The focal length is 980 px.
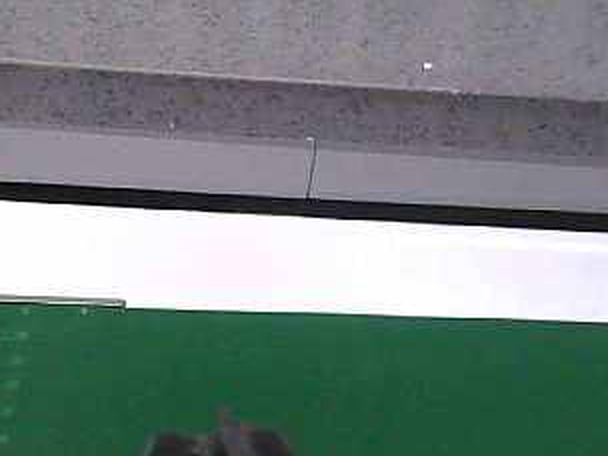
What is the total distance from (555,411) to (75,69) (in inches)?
12.88

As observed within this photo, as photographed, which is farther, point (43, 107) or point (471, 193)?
point (471, 193)

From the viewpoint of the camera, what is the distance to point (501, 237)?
0.64 metres

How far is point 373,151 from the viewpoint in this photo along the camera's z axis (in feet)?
2.02

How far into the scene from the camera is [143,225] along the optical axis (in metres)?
0.61

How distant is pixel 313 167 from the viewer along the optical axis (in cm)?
62.2

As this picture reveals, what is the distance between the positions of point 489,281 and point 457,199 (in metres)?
0.07

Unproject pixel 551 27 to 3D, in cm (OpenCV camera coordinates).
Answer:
(16.2, -13.2, 67.9)

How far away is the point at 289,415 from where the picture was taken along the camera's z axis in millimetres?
388

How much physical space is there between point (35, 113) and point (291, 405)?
28.4 centimetres

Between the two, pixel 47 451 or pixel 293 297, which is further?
pixel 293 297

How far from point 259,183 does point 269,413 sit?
260 millimetres

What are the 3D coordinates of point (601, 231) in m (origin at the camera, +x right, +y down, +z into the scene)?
(0.192, 0.003, 0.664)

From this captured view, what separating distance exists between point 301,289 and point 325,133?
99mm

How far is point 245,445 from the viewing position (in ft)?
0.37

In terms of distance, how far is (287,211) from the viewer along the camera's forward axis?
2.106ft

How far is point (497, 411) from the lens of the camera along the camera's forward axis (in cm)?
40.5

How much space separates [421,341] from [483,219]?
9.17 inches

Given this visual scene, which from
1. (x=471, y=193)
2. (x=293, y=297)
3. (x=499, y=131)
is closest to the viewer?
(x=293, y=297)

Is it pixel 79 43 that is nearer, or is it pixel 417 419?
pixel 417 419

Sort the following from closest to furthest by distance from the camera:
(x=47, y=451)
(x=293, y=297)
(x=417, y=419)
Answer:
(x=47, y=451) → (x=417, y=419) → (x=293, y=297)

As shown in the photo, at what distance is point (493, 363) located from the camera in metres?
0.43

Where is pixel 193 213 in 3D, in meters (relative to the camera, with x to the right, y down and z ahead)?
(-0.071, -0.010, 0.624)
